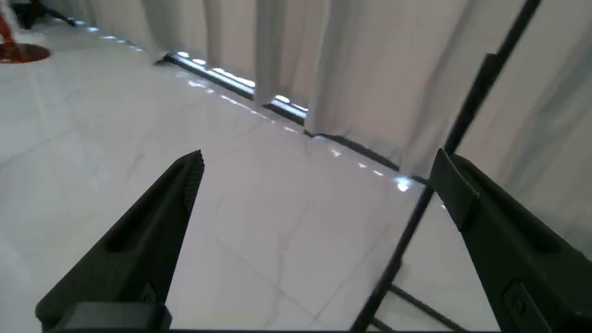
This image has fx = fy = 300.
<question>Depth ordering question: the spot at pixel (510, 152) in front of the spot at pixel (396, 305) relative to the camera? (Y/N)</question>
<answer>N</answer>
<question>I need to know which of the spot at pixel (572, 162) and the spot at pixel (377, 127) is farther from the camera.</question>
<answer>spot at pixel (377, 127)</answer>
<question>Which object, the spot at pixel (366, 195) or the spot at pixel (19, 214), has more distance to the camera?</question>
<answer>spot at pixel (366, 195)</answer>
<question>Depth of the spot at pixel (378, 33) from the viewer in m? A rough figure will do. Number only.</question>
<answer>1.3</answer>
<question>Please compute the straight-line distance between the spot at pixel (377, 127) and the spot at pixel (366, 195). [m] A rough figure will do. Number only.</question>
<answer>0.4</answer>
